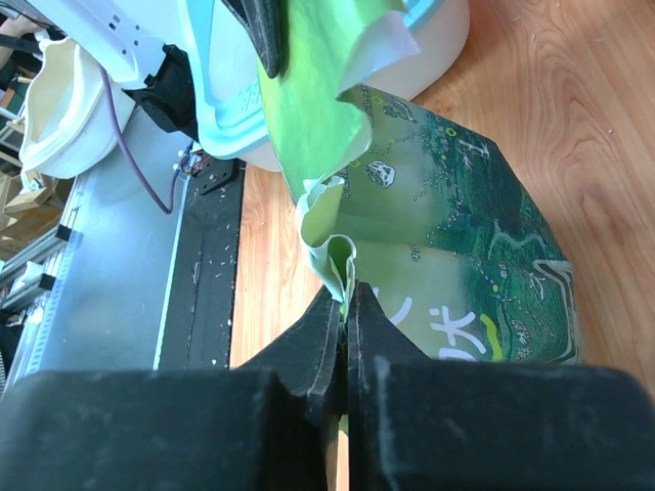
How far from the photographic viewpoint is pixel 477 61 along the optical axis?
41.3 centimetres

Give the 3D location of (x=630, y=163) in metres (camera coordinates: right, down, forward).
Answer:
(0.206, -0.056, 0.289)

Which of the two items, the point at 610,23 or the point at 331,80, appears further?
the point at 610,23

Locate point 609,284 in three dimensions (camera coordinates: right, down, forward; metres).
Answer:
(0.177, 0.025, 0.269)

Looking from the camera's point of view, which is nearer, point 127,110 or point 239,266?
point 239,266

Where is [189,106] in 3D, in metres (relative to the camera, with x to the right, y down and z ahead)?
(-0.181, -0.182, 0.582)

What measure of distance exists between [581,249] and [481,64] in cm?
21.2

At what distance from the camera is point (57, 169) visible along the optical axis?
959 millimetres

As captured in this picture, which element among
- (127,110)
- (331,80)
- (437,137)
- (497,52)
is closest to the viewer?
(331,80)

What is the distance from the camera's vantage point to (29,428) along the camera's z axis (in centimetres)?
3.3

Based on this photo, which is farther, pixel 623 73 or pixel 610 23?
pixel 610 23

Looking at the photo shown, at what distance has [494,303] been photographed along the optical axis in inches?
6.85

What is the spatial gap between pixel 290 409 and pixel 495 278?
0.516 ft

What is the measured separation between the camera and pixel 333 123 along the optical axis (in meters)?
0.146

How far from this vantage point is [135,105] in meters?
0.974

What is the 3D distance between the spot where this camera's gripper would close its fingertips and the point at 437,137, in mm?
116

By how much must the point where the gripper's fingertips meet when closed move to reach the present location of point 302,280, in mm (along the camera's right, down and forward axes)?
(-24, 18, 293)

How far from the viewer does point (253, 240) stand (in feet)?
1.704

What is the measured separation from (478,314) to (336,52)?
4.26 inches

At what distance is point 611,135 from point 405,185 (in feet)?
0.676

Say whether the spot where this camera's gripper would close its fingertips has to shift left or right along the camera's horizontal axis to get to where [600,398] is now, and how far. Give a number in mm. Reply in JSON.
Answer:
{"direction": "right", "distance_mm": 21}

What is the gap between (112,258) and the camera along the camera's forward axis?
73.8 cm

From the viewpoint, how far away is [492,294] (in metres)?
0.176

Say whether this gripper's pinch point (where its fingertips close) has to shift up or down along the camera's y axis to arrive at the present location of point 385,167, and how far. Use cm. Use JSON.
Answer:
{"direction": "up", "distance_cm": 5.3}

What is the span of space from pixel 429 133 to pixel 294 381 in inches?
6.94

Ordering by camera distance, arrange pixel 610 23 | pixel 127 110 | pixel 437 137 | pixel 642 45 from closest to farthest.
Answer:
pixel 437 137, pixel 642 45, pixel 610 23, pixel 127 110

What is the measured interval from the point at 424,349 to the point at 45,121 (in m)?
1.162
